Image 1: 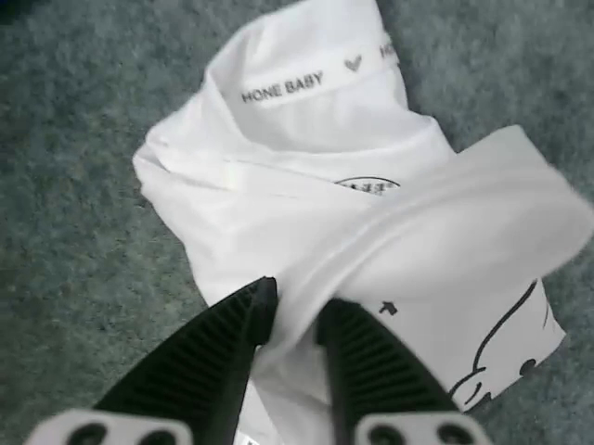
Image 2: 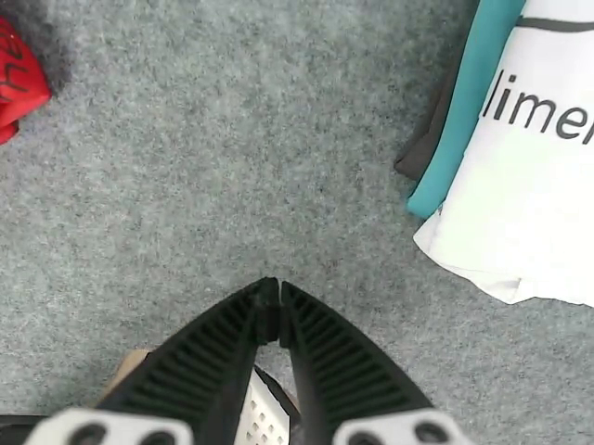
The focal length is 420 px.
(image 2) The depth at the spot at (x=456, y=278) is 0.24m.
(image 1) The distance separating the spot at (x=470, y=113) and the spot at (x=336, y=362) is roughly 0.12m.
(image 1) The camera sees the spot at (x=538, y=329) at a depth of 0.17m.
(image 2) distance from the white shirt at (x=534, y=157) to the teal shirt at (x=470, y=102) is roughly 0.04m
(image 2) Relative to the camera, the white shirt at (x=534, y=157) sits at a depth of 0.17m.
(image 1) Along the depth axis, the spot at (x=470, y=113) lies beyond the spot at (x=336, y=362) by 0.07m.
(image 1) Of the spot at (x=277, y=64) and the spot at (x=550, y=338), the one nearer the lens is the spot at (x=277, y=64).
